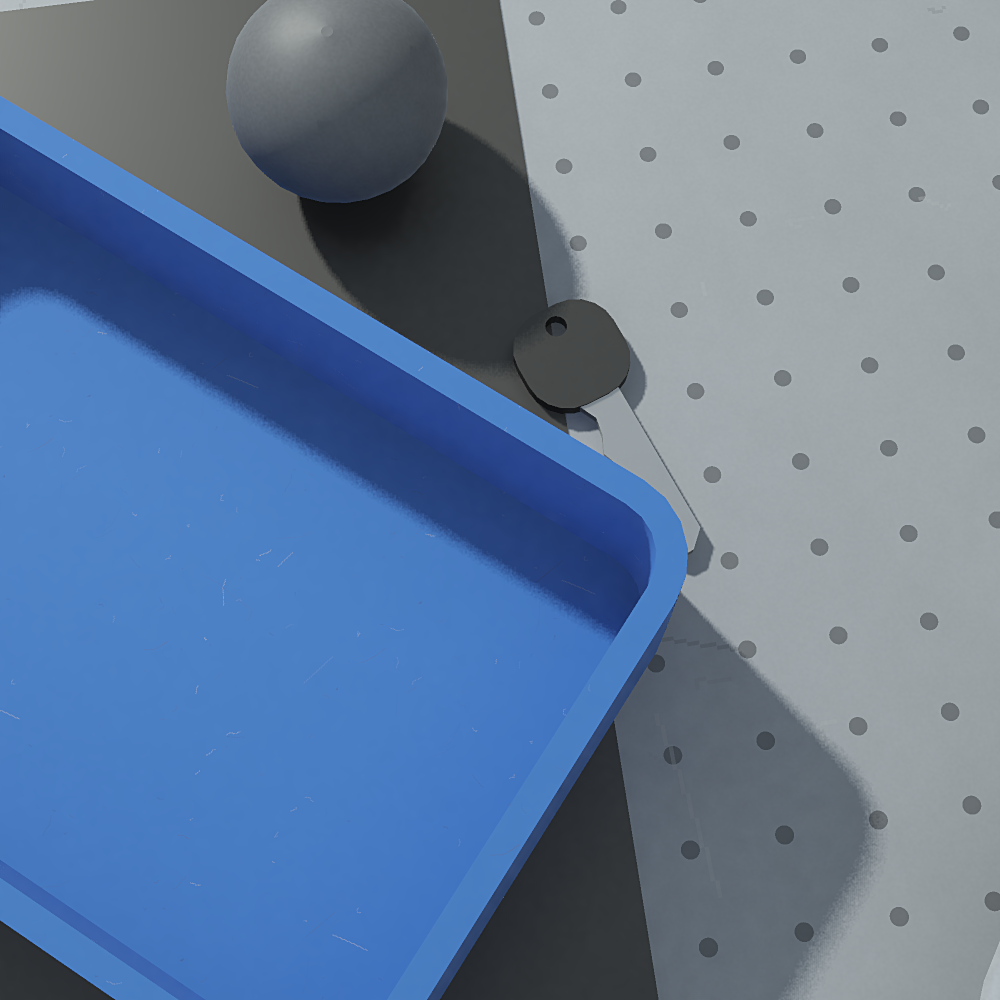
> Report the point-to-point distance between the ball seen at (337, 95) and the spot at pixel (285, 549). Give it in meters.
0.079 metres
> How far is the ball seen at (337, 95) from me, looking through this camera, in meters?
0.304 metres
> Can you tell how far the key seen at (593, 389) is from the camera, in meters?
0.324 metres
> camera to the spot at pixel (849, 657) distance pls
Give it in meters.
0.313 metres
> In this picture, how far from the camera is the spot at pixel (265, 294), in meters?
0.298 metres
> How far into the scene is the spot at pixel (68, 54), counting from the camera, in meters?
0.348 metres
